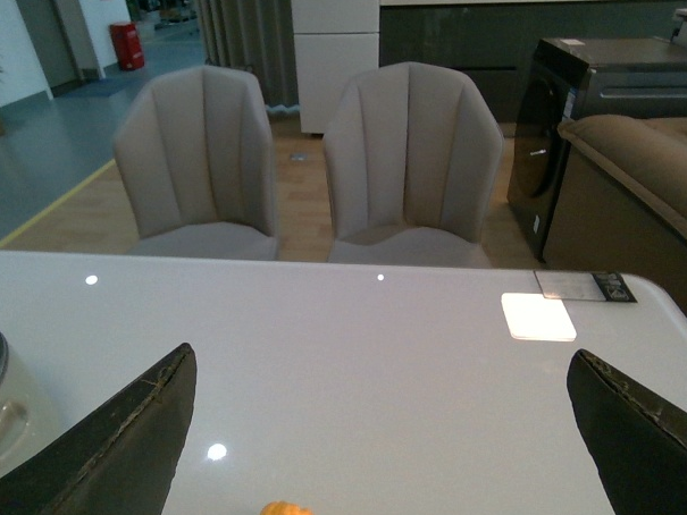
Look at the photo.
Not the pixel distance, the real one: how far is the spot at pixel (249, 398) from the spot at pixel (626, 483)? Answer in a sentence. Measured in 3D, the distance from the spot at pixel (249, 398) to the spot at pixel (626, 483) is 50.2 cm.
I'm wondering how far the spot at pixel (333, 155) is from the spot at pixel (246, 90). Answer in a sentence. In the real scene, the spot at pixel (246, 90) and the spot at pixel (333, 155) are separated by 27.2 cm, point to point.
Work out how far the spot at pixel (246, 90) is from the camera's viewpoint. Answer in a sentence. In camera coordinates, the spot at pixel (246, 90) has a depth of 113.0 cm.
how much deeper in the frame is the spot at pixel (367, 103) than the spot at pixel (626, 483)
Answer in a sentence. Taking the spot at pixel (626, 483) as the reference, the spot at pixel (367, 103) is farther away by 103.2 cm.
Pick the farther one: the spot at pixel (333, 155) or the spot at pixel (384, 331). Answer in a sentence. Between the spot at pixel (333, 155) and the spot at pixel (384, 331), the more distant from the lens is the spot at pixel (333, 155).
The spot at pixel (384, 331) is how far from the spot at pixel (94, 421)? Answer in a sentence. Measured point to point, the spot at pixel (94, 421) and the spot at pixel (384, 331) are 57.7 cm apart.
Work out how far the spot at pixel (249, 398) is from the camera's viewpoint. Answer in a sentence. The camera is separated from the spot at pixel (249, 398) by 53.7 cm.
Depth to the spot at pixel (94, 421), please. Answer in a sentence. The spot at pixel (94, 421) has a depth from the camera of 7.3 cm.
